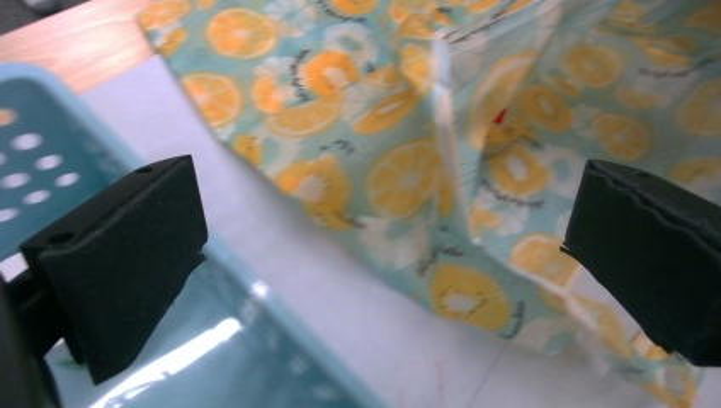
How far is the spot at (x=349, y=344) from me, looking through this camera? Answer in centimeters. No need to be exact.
20 cm

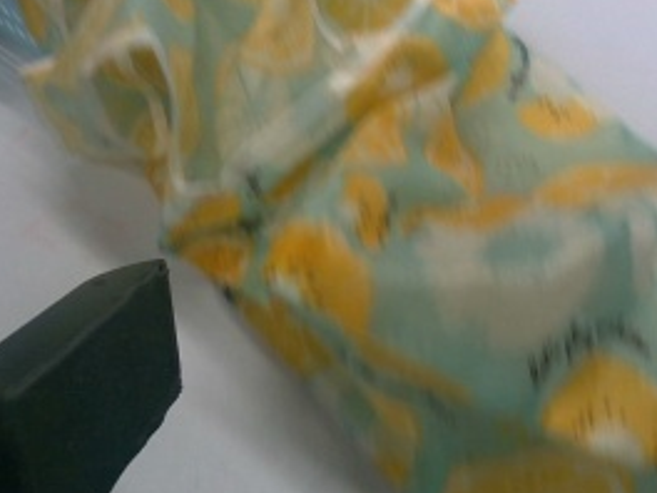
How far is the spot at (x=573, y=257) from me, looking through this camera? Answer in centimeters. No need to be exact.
15 cm

